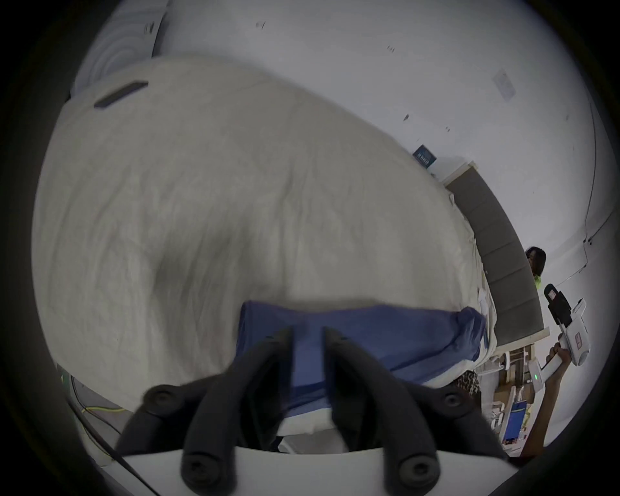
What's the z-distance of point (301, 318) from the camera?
~188 millimeters
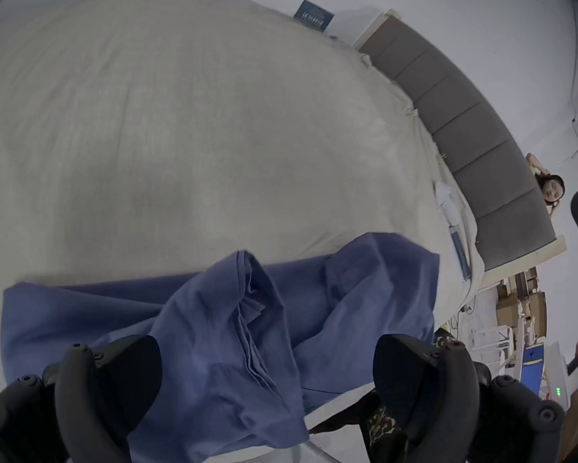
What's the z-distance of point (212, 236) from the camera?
~180 millimeters
